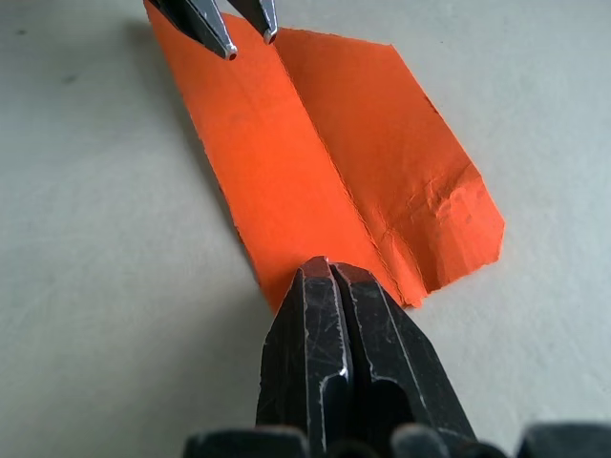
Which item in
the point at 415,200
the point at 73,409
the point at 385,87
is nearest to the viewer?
the point at 73,409

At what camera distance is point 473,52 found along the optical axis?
154mm

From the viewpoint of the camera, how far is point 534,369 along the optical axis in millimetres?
101

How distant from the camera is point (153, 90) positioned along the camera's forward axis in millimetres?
138

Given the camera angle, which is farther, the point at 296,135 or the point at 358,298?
the point at 296,135

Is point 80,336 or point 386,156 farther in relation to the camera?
point 386,156

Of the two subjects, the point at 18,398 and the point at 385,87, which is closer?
the point at 18,398

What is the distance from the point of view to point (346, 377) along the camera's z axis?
58mm

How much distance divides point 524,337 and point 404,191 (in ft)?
0.178

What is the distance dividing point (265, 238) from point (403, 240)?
41mm

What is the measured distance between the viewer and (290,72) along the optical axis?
0.143 m

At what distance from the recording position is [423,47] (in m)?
0.154

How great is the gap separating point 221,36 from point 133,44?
0.067 m

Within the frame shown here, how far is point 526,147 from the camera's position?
5.25 inches

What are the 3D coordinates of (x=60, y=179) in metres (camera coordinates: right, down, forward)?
(-0.081, -0.015, 0.122)

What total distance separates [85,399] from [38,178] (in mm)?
74

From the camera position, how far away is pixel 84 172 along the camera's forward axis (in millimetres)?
124

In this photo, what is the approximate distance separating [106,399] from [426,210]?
0.335 feet

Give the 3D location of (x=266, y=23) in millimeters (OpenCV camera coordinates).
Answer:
(-11, -58, 106)

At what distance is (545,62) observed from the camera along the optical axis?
0.154m

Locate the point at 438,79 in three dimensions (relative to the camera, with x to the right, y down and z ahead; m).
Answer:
(0.052, -0.057, 0.146)

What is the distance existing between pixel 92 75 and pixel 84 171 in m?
0.043

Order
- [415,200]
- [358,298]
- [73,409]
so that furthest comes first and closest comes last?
[415,200], [73,409], [358,298]
